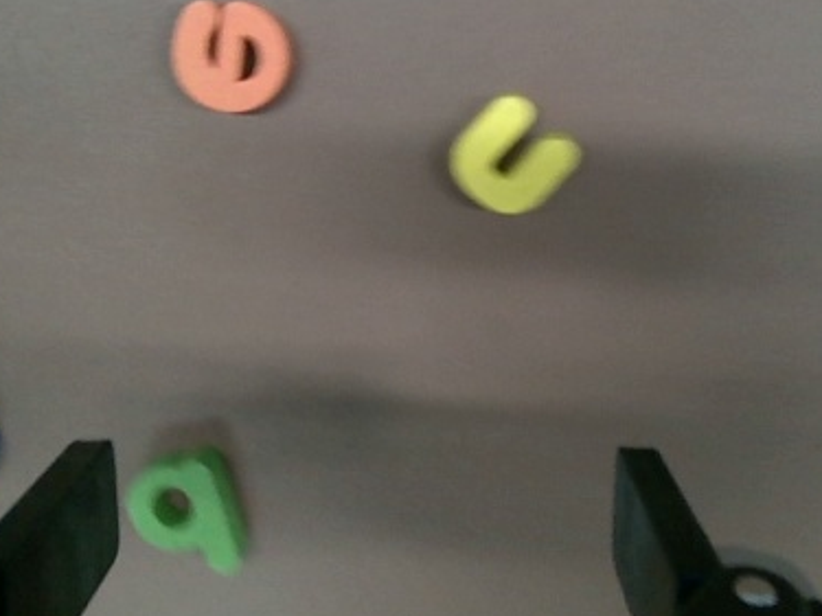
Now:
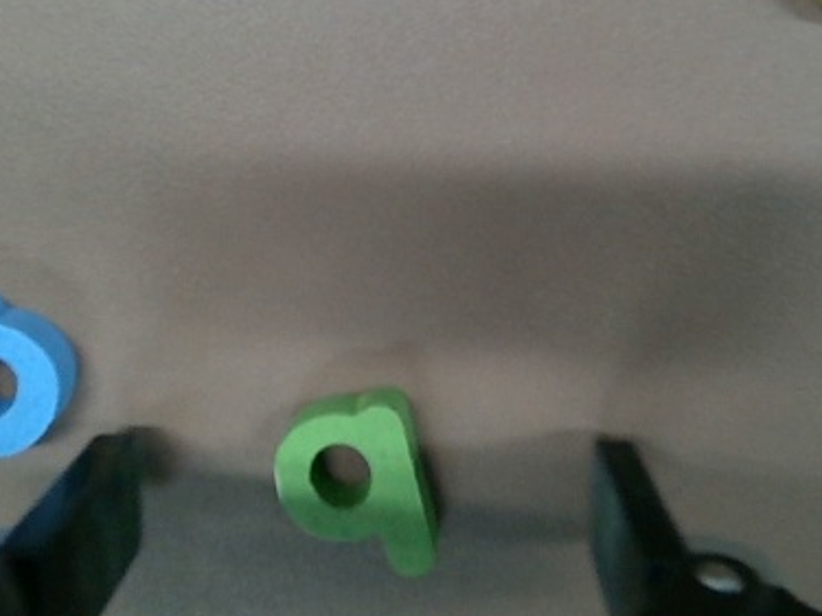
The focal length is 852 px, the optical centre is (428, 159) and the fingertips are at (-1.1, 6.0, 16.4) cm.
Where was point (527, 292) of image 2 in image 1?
[294, 381]
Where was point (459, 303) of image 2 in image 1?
[250, 391]
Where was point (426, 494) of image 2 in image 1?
[234, 517]
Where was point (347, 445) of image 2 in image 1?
[176, 489]
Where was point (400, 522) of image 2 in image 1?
[214, 538]
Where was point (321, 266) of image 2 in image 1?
[155, 369]
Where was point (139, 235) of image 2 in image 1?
[32, 350]
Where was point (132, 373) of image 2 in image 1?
[33, 441]
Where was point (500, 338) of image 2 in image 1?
[280, 413]
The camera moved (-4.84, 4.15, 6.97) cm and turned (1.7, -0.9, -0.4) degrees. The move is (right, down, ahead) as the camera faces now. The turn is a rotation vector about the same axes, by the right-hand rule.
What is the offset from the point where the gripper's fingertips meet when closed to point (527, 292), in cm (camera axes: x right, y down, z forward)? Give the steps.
Same point in image 1: (294, 381)
Lens distortion: small
With the camera's turn undone = (294, 381) rotated by (-1.7, 0.9, 0.4) degrees = (305, 407)
Shift in x = 305 - 527 = -222 px
Pixels from centre = 305 - 428 = -123 px
Depth = (focal length * move right - pixels from centre * move ahead) / shift = (852 * (-4.84) - (-123) * 6.97) / (-222) = (-4123.68 - (-857.31)) / (-222) = -3266.37 / (-222) = 14.7 cm
Right of the camera = (x - centre x) * depth / focal length = (527 - 428) * 14.7 / 852 = 1.7 cm
Down from the camera = (y - centre y) * depth / focal length = (292 - 159) * 14.7 / 852 = 2.3 cm
From the fingertips = (right, down, depth) - fingertips = (1.7, 2.3, 14.7) - (-1.1, 6.0, 16.4) = (2.8, -3.7, -1.7) cm
If I closed now, would that point be between the fingertips? no
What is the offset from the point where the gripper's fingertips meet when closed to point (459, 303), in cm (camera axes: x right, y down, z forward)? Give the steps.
Same point in image 1: (250, 391)
Lens distortion: small
With the camera's turn undone = (250, 391) rotated by (-1.7, 0.9, 0.4) degrees = (261, 416)
Shift in x = 261 - 459 = -198 px
Pixels from centre = 261 - 428 = -167 px
Depth = (focal length * move right - pixels from centre * move ahead) / shift = (852 * (-4.84) - (-167) * 6.97) / (-198) = (-4123.68 - (-1163.99)) / (-198) = -2959.69 / (-198) = 14.9 cm
Right of the camera = (x - centre x) * depth / focal length = (459 - 428) * 14.9 / 852 = 0.5 cm
Down from the camera = (y - centre y) * depth / focal length = (303 - 159) * 14.9 / 852 = 2.5 cm
From the fingertips = (right, down, depth) - fingertips = (0.5, 2.5, 14.9) - (-1.1, 6.0, 16.4) = (1.6, -3.5, -1.5) cm
If I closed now, would that point be between the fingertips? no
